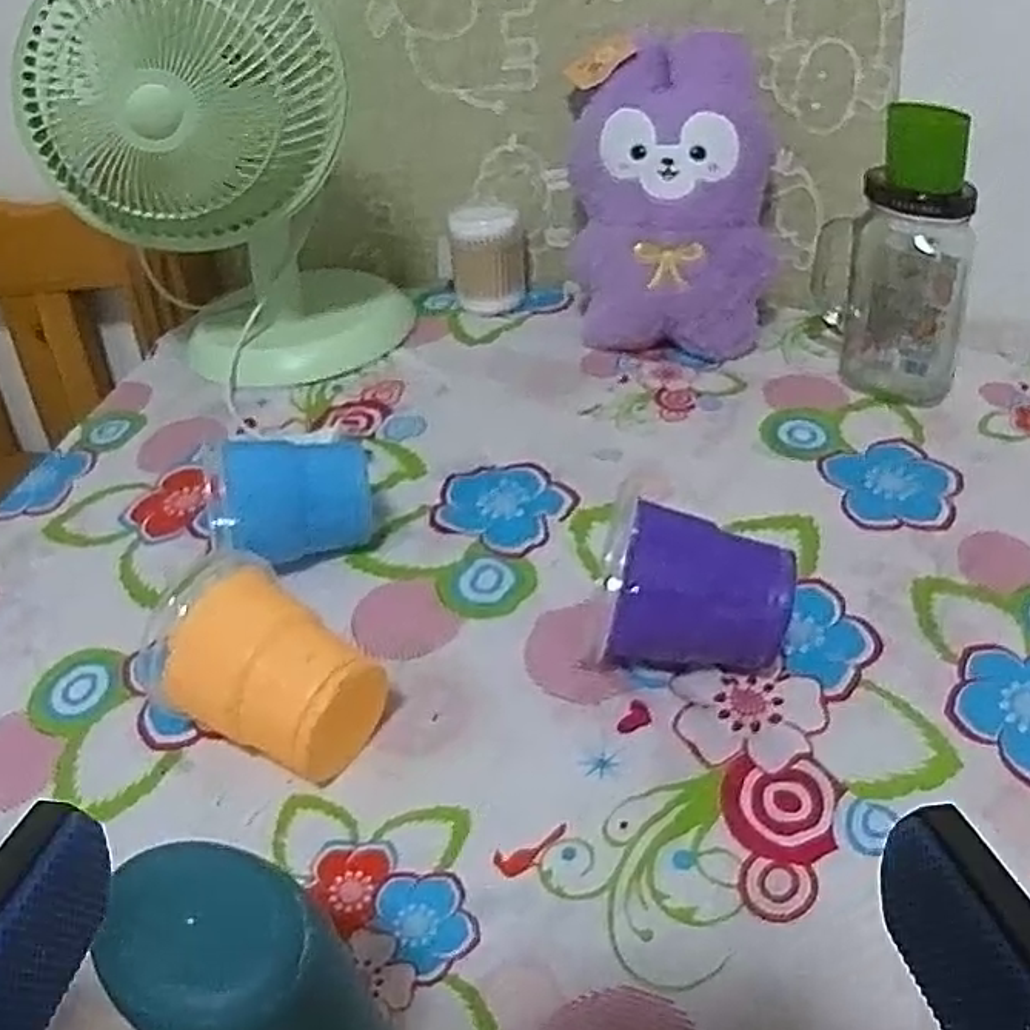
Someone behind the camera is looking at the purple plush @ (675, 147). Which way should they turn their head to see the blue cup @ (213, 953), right or left?
Answer: left
If the rule is 'grab the purple plush @ (675, 147) unless it is farther from the camera than the orange cup @ (256, 668)', should the purple plush @ (675, 147) be grabbed?
Answer: no
If your gaze crosses the photo side to side and lands on the orange cup @ (256, 668) earlier than the purple plush @ (675, 147), which edge is it heading toward, right or left?
Answer: right
For a vector drawn from the orange cup @ (256, 668) to the purple cup @ (693, 591) in image coordinates, does its horizontal component point right or left?
Answer: right
Laying a cloth over one half of the frame, right or left, which half leaves the purple cup @ (693, 591) uncovered?
Answer: left
To centre the blue cup @ (213, 953), which direction would be productive to pan, right or left?
Answer: left
